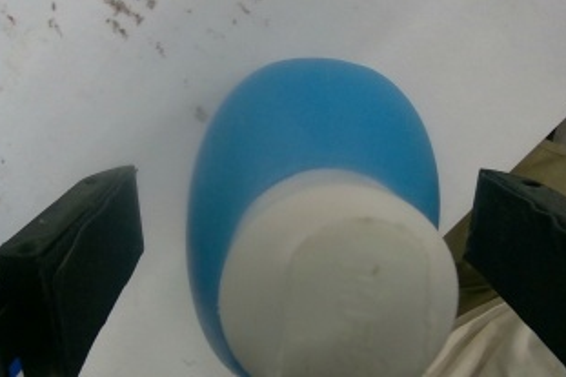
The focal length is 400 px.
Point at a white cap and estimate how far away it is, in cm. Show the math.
Location: (337, 299)
Edge pixels: (222, 274), (454, 274)
Apparent size = 454 − 222 = 232 px
Real size ≈ 2.9 cm
Depth = focal length × real size / apparent size = 400 × 2.9 / 232 = 5.0 cm
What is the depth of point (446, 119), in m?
0.237
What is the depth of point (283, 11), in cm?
22.6
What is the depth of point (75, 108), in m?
0.234
